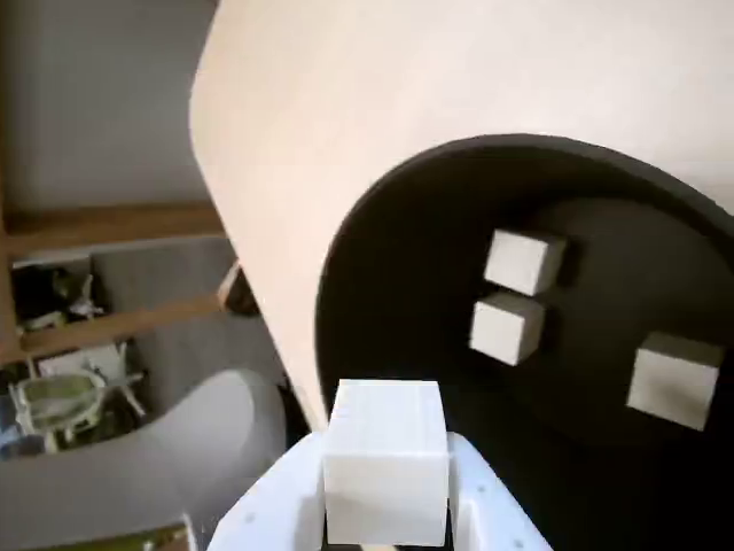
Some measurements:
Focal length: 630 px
The estimated distance from the pot at column 390, row 263 to the point at column 508, row 364 is 0.082 m.
Measured from the camera, the point at column 508, row 364 is 0.248 m away.
The distance between the lens and the pot at column 390, row 263 is 0.192 m.
A string stretched from the point at column 624, row 285 to the point at column 600, row 311 would measure 0.014 m.
From where the picture was taken, the point at column 624, row 285 is about 0.207 m away.
The point at column 600, row 311 appears at a camera distance of 0.215 m.
